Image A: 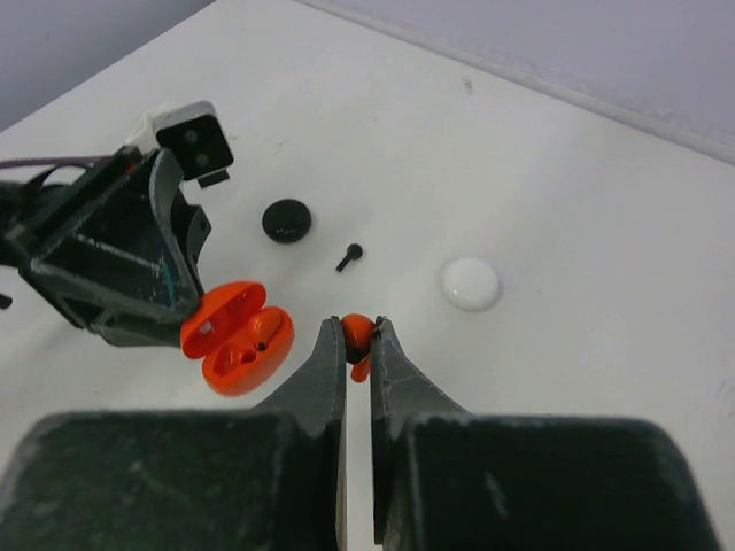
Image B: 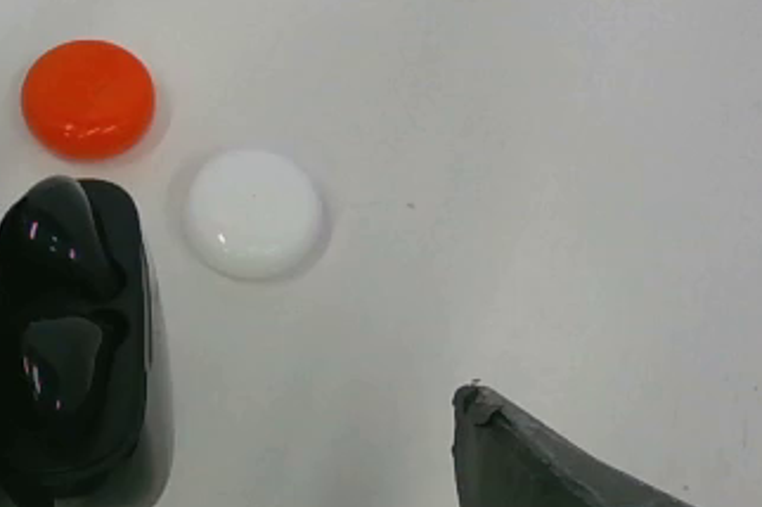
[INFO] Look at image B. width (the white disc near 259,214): 2 inches.
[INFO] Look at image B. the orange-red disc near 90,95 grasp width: 2 inches.
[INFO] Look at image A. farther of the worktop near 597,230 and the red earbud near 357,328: The worktop.
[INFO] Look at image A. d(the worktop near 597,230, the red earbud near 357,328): 15 inches.
